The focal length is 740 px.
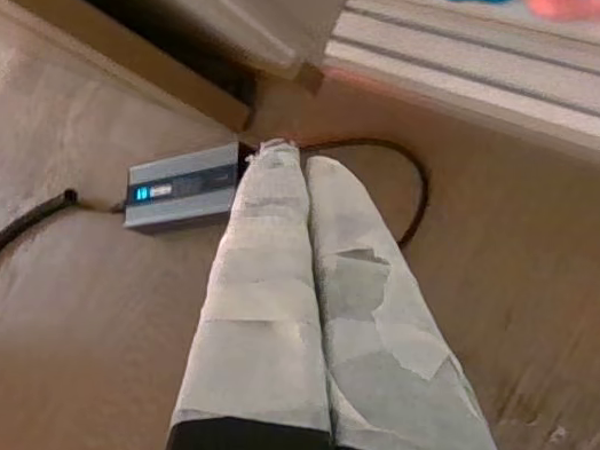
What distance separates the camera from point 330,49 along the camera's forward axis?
98.2cm

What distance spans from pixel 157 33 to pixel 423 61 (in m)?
0.39

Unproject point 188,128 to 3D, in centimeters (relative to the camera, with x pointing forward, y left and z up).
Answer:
(118.5, 18.1, 15.7)

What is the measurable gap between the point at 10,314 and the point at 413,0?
89.4 centimetres

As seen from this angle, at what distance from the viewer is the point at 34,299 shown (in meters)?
1.29

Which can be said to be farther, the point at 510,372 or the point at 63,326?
the point at 63,326

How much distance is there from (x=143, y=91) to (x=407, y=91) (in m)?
0.39

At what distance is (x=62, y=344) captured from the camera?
4.000ft

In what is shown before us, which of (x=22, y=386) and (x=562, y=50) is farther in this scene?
(x=22, y=386)

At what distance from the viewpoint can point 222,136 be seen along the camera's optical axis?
3.733 ft

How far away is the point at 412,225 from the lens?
3.068 feet

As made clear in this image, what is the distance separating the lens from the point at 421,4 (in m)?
0.92

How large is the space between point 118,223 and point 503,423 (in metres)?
0.69

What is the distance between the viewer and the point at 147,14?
1.00 metres

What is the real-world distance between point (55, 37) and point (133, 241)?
39.9cm

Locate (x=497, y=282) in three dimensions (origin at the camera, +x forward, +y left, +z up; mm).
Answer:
(864, -224, -65)

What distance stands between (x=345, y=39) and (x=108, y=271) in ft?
1.79

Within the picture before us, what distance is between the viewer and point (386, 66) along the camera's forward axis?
0.93m

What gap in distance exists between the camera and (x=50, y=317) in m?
1.25

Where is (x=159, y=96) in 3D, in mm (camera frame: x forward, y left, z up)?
(1049, 202, 186)
